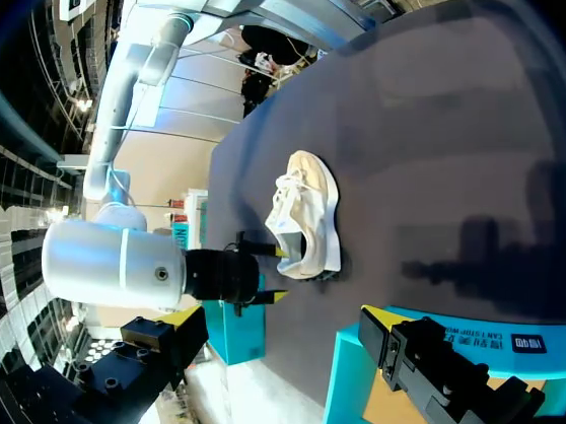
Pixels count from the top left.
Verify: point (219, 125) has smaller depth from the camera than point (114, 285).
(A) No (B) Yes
A
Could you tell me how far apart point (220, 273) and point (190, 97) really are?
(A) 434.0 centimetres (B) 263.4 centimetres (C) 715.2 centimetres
B
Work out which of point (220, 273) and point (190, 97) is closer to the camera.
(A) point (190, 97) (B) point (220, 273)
B
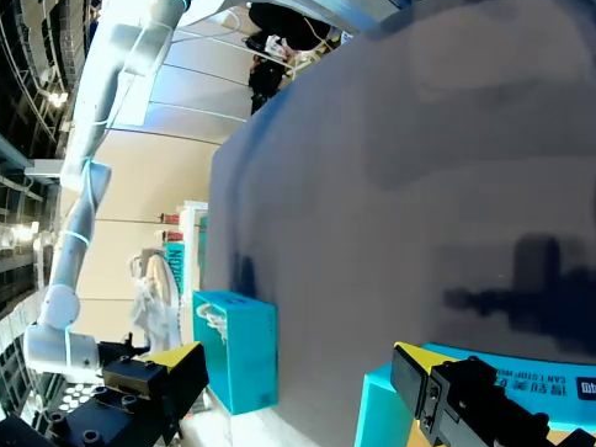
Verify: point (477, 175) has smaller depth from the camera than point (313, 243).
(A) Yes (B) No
A
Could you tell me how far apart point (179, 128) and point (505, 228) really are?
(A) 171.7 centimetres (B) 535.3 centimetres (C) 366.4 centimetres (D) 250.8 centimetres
D
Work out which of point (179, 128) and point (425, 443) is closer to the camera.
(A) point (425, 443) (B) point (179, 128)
A
